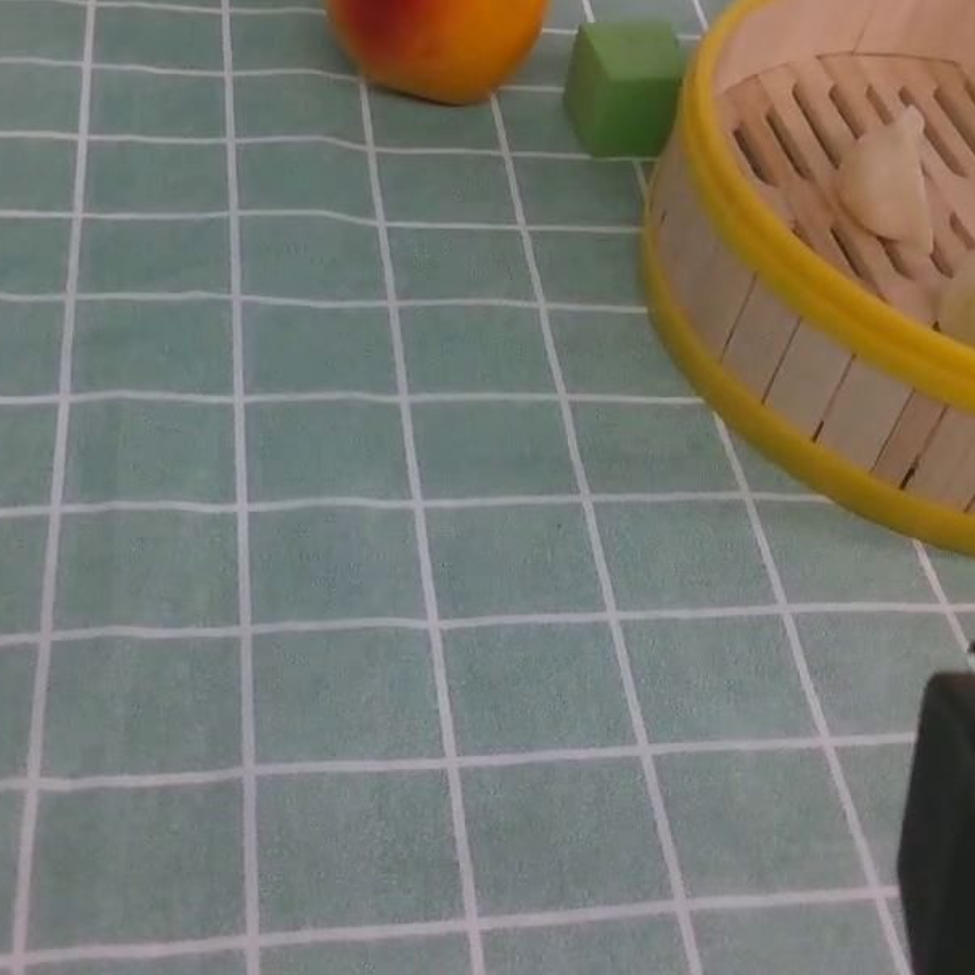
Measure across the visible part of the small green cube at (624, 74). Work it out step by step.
Physical size ≈ 4.7 cm
Edges: (624, 21), (624, 156)
Apparent size = 156 − 21 = 135 px
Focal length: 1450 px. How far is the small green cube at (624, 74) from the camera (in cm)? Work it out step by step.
Depth = focal length × physical size ÷ apparent size = 1450 × 4.7 ÷ 135 = 50.5 cm
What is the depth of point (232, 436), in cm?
40.6
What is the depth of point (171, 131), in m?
0.495
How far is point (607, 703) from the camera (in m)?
0.364
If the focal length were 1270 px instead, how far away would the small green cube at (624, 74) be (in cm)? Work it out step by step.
Depth = focal length × physical size ÷ apparent size = 1270 × 4.7 ÷ 135 = 44.2 cm
